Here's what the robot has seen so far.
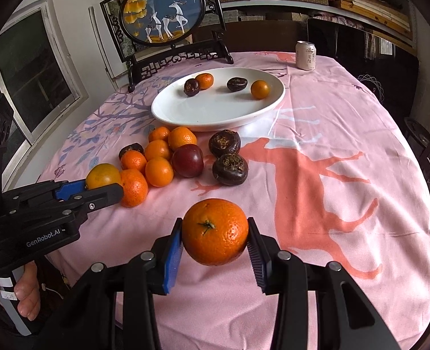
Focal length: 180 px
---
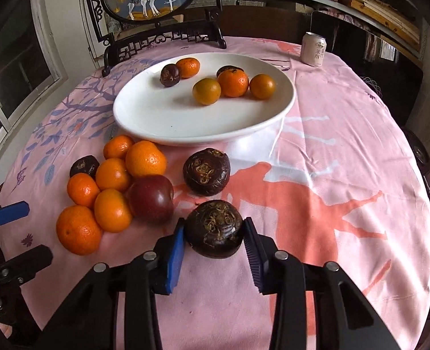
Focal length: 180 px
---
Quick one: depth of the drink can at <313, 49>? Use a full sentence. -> The camera sees the drink can at <313, 49> at a depth of 11.6 inches.
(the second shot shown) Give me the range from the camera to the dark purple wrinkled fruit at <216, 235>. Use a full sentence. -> The dark purple wrinkled fruit at <216, 235> lies at roughly 3.9 inches from the camera.
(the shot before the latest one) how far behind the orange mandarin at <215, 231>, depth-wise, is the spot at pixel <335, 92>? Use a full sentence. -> Subtracting the depth of the orange mandarin at <215, 231> from that of the spot at pixel <335, 92> gives 7.8 inches.
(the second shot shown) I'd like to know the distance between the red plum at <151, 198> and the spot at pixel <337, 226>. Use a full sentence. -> The actual distance between the red plum at <151, 198> and the spot at pixel <337, 226> is close to 6.1 inches.
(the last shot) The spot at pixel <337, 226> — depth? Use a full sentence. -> The spot at pixel <337, 226> lies at roughly 4.8 inches from the camera.
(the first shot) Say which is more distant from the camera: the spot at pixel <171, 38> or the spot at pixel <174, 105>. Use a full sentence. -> Of the spot at pixel <171, 38> and the spot at pixel <174, 105>, the one farther from the camera is the spot at pixel <171, 38>.
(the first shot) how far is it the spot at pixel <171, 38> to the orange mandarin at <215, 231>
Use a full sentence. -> The straight-line distance between the spot at pixel <171, 38> and the orange mandarin at <215, 231> is 25.9 inches.
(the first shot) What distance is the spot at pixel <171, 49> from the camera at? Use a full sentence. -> Measured from the camera, the spot at pixel <171, 49> is 19.7 inches away.
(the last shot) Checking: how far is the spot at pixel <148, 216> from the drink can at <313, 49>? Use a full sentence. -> The real-world distance between the spot at pixel <148, 216> and the drink can at <313, 49> is approximately 18.8 inches.
